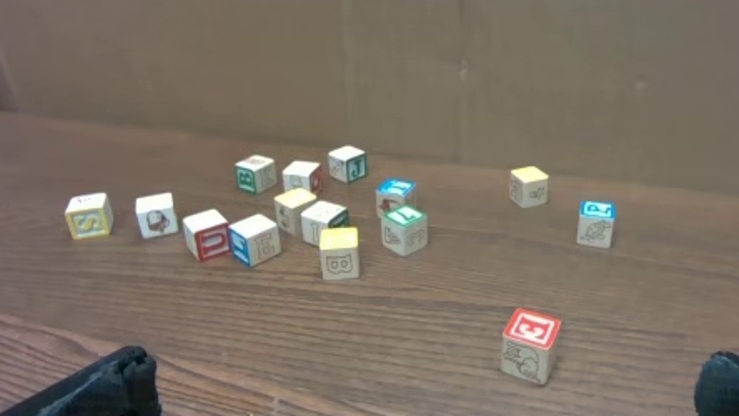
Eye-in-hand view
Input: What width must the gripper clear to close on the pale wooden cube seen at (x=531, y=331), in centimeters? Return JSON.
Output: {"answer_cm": 3.0}
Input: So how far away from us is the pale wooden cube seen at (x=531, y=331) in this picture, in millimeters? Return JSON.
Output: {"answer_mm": 333}
